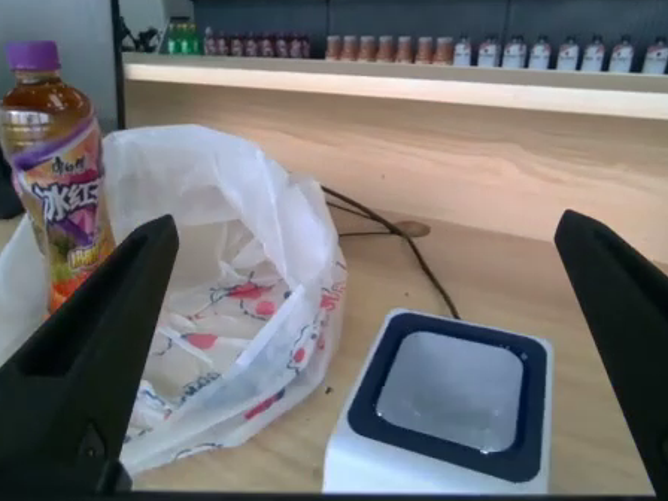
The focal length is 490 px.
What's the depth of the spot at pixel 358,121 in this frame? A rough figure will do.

60 centimetres.

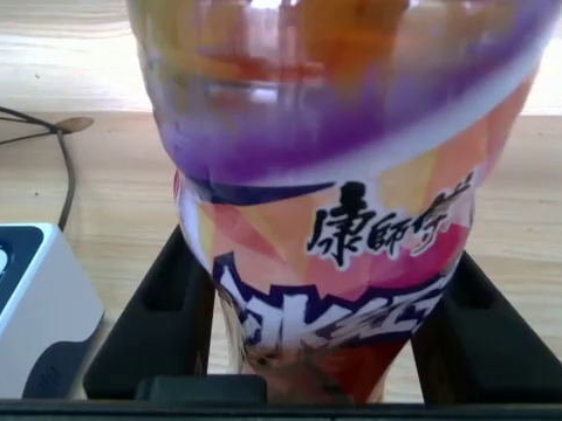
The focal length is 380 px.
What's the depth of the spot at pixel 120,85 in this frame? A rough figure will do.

45 centimetres.

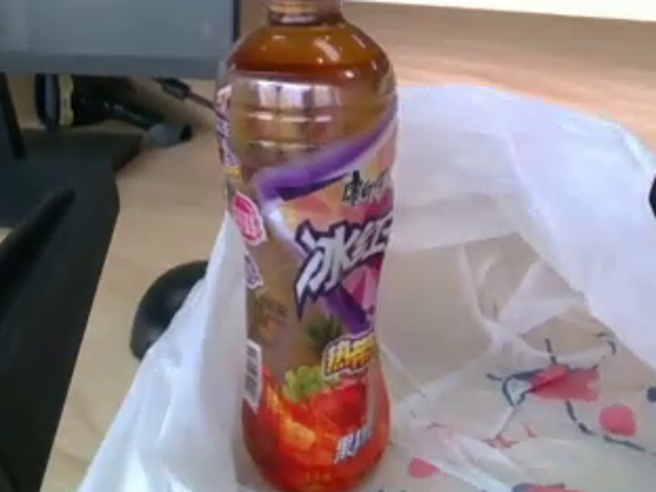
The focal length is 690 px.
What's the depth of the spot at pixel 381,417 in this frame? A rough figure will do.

30 centimetres.

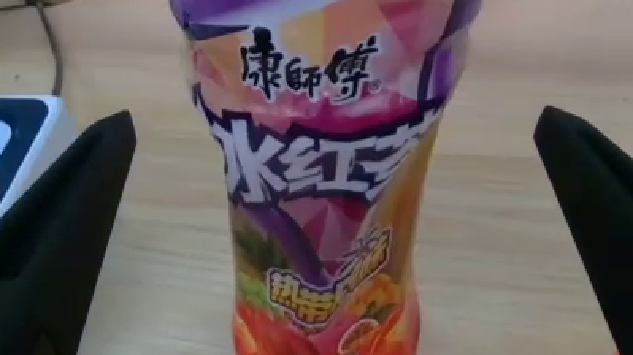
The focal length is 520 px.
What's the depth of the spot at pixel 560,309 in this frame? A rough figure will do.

22 centimetres.

